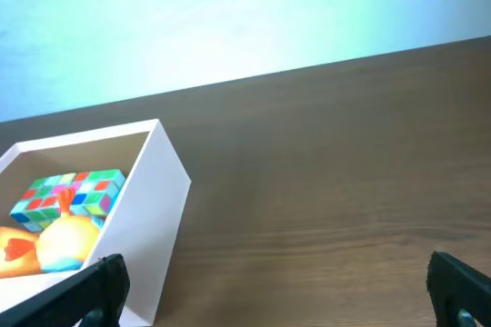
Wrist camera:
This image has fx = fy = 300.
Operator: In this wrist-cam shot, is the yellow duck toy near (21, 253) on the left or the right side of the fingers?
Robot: left
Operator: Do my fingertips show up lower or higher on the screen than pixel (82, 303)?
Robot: higher
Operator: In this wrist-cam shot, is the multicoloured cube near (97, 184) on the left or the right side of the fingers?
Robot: left
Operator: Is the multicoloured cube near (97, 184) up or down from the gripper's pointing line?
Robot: down
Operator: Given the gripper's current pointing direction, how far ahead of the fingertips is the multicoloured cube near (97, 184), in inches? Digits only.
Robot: 8.7
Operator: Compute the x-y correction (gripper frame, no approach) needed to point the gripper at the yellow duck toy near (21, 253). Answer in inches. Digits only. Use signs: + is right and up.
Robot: [-8.2, -3.9]
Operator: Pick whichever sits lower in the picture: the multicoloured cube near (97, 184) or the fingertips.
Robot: the fingertips
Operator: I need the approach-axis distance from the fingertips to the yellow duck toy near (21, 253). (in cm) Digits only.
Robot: 11.7
